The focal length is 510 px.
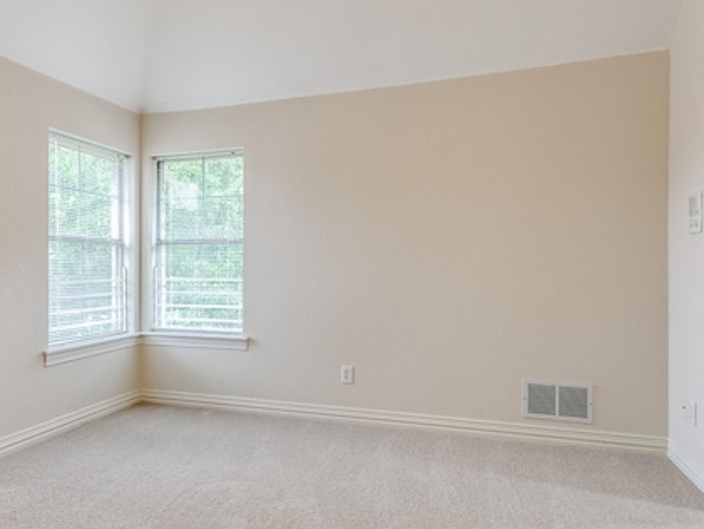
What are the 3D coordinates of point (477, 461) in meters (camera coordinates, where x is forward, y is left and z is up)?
(2.91, -0.69, -1.10)

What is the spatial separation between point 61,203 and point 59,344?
935mm

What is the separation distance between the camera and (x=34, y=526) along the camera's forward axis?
1983mm

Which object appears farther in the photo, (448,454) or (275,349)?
(275,349)

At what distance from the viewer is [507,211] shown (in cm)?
335

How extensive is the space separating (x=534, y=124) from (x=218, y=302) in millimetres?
2527

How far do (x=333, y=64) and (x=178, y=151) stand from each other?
139 centimetres

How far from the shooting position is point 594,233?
323cm

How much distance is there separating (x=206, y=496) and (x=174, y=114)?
9.32 ft

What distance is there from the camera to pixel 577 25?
3097 millimetres

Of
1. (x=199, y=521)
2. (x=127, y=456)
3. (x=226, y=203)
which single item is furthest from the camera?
(x=226, y=203)

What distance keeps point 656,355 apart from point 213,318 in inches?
116

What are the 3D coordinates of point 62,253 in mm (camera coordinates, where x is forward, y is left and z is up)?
(3250, 1954, 73)

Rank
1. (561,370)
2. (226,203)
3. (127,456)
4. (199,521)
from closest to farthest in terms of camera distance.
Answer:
(199,521), (127,456), (561,370), (226,203)

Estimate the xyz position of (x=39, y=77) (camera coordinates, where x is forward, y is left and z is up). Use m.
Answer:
(2.96, 1.92, 1.14)

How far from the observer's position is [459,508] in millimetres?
2339

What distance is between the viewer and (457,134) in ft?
11.2

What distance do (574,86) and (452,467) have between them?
2363 mm

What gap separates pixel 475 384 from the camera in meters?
3.38

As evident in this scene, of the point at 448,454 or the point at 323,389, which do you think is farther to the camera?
the point at 323,389

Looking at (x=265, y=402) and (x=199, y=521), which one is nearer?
(x=199, y=521)

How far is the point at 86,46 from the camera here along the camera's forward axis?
3.07 meters

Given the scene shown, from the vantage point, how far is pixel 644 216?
316cm
